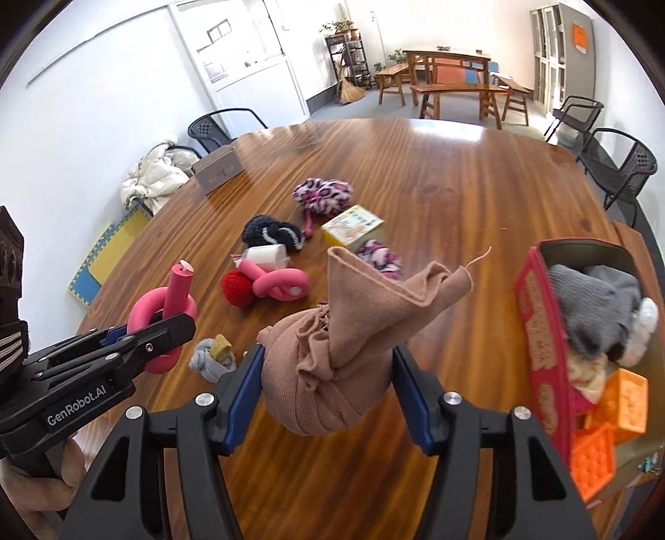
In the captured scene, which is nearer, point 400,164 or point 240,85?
point 400,164

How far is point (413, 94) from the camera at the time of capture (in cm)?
226.5

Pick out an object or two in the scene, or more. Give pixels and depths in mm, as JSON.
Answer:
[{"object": "yellow carton", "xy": [353, 227], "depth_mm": 258}, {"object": "red box", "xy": [540, 332], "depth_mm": 158}]

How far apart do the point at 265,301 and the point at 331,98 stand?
373.2 cm

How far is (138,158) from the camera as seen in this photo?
128.9 centimetres

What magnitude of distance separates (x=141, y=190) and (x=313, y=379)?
5.416ft

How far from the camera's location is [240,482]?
172 mm

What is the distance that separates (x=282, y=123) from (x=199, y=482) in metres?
2.99

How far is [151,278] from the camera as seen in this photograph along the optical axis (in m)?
0.38

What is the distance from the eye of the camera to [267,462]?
18.1cm

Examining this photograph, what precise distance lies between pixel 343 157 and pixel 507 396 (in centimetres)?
45.4

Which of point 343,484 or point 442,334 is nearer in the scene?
point 343,484

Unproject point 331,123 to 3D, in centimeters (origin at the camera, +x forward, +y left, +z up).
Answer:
(57.7, -1.3, 41.6)

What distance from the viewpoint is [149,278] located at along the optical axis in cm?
38.4

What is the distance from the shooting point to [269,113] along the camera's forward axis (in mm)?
2183

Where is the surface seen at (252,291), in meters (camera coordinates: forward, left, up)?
(0.271, 0.081, -0.010)

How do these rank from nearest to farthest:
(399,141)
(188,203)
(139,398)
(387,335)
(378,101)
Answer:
(387,335) < (139,398) < (399,141) < (188,203) < (378,101)

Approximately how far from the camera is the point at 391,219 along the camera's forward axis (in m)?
0.32
